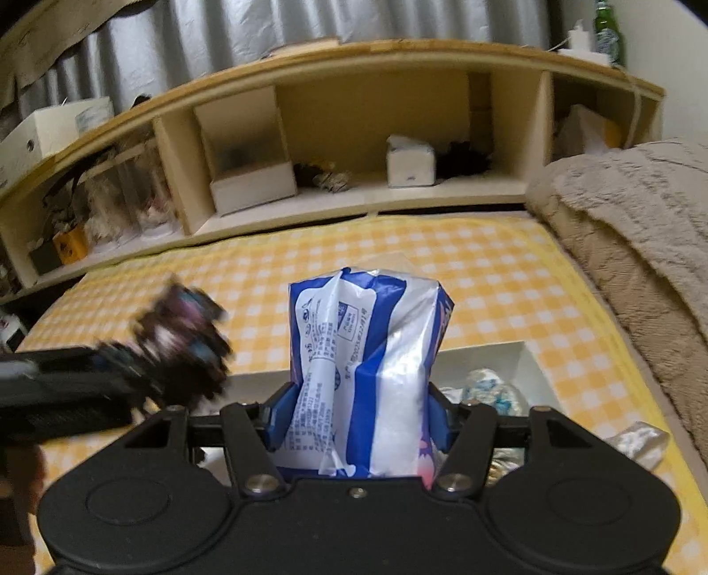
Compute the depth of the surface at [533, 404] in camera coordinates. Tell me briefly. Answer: That's 24.6 cm.
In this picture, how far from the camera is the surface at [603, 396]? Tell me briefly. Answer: Looks like 25.6 cm.
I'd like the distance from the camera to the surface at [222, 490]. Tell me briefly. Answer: It's 5.0 cm away.
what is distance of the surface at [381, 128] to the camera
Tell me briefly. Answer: The surface at [381, 128] sits about 69.2 cm away.
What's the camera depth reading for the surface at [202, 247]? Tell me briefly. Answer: Somewhere near 56.9 cm.
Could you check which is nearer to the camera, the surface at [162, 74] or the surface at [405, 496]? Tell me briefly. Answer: The surface at [405, 496], it seems.
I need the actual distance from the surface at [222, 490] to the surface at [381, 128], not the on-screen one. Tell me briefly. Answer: Approximately 78.8 cm.
